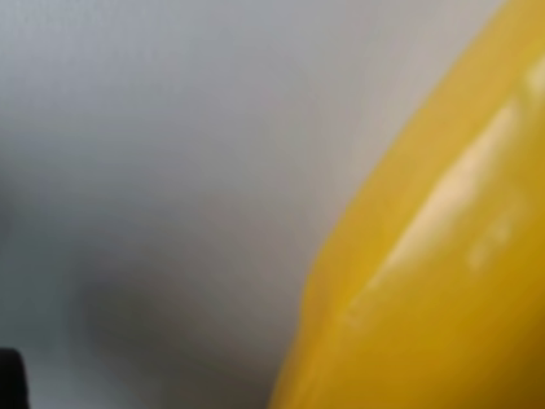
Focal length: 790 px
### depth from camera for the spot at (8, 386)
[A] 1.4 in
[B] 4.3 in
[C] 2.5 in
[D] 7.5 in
B

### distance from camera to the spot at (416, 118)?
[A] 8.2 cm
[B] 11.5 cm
B

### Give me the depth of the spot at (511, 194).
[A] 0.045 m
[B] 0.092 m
B

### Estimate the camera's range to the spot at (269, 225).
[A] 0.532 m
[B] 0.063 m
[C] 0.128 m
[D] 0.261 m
C

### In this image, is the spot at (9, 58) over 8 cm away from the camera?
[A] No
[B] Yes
B

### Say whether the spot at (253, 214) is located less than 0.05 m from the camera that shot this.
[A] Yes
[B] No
B

